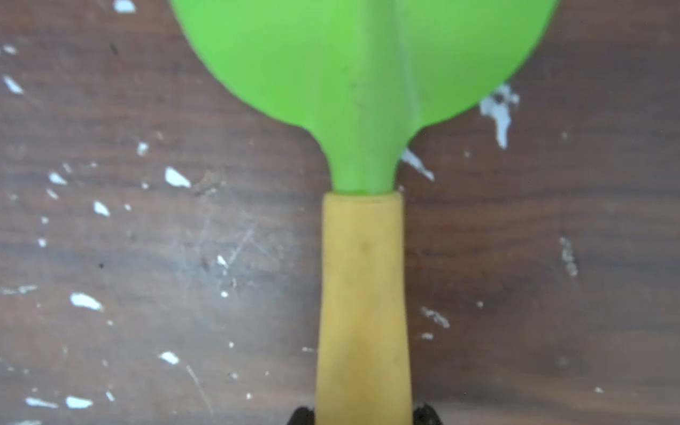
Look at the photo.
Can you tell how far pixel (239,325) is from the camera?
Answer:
4.0 inches
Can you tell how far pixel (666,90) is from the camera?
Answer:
2.9 inches
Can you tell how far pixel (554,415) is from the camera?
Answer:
4.0 inches
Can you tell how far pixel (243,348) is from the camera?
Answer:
4.1 inches
